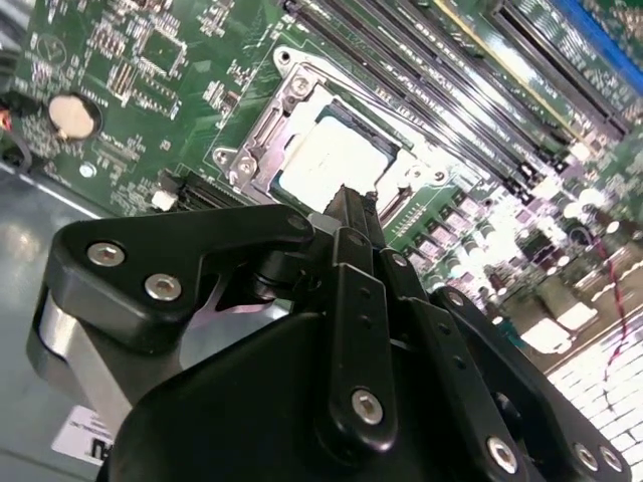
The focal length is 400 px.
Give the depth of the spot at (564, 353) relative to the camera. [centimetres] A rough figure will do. About 22cm.
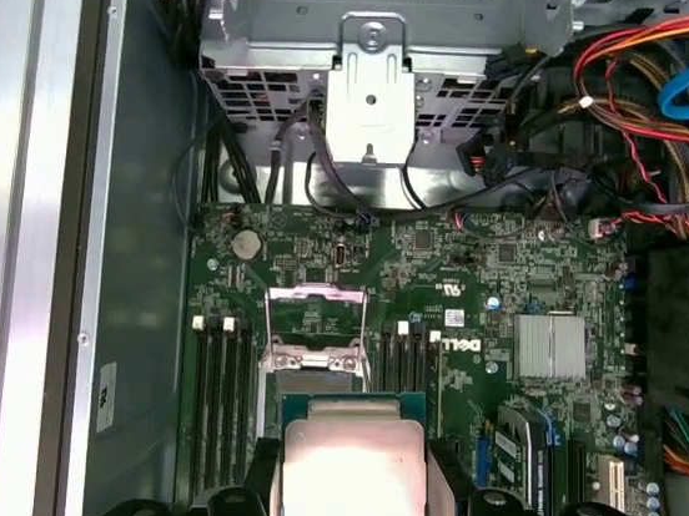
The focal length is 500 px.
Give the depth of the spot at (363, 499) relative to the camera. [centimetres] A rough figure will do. About 15cm.
